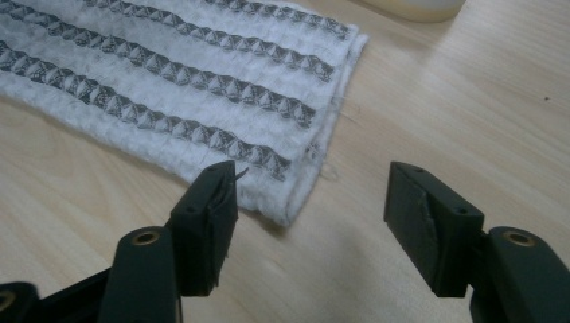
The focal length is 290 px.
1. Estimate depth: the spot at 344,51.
approx. 18 cm
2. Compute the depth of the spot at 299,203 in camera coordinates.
approx. 13 cm
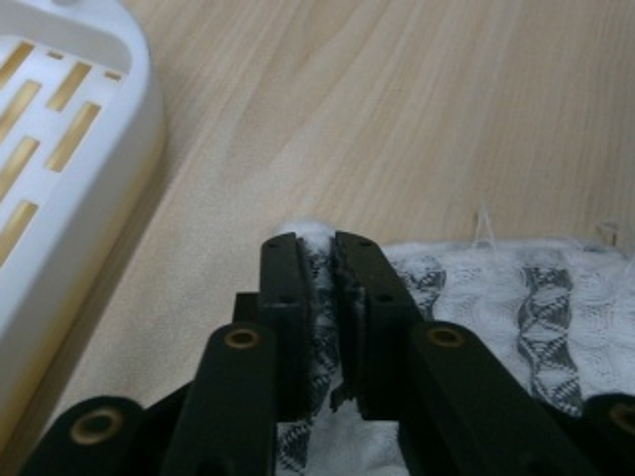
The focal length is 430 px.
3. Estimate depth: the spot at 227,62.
approx. 13 cm
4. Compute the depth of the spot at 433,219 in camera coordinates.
approx. 12 cm
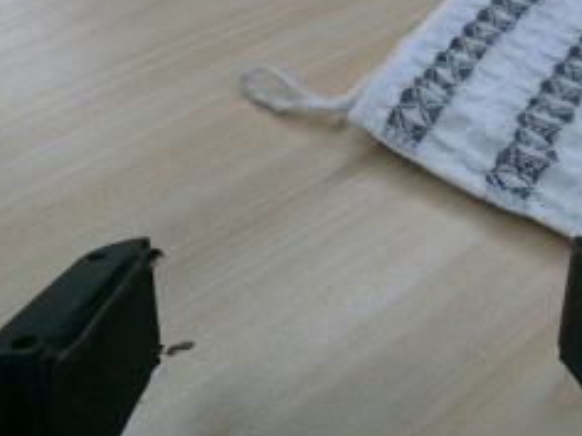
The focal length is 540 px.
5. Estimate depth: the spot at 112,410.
approx. 8 cm
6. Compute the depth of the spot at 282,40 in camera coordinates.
approx. 18 cm
